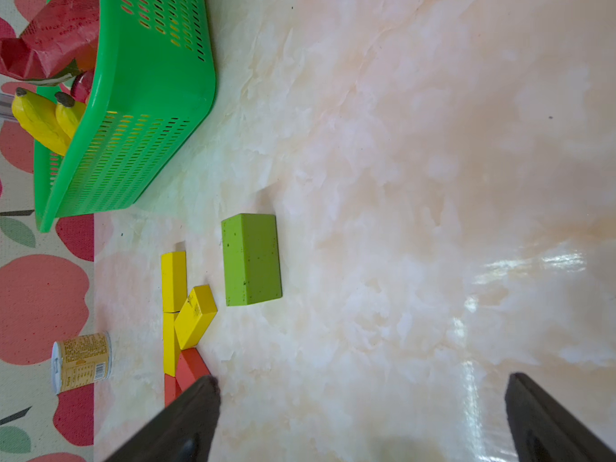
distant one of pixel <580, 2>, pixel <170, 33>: pixel <170, 33>
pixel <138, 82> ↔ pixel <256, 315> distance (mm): 201
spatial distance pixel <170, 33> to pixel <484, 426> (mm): 353
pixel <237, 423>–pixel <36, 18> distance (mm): 383
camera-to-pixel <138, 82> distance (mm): 269
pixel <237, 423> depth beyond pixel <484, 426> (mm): 152
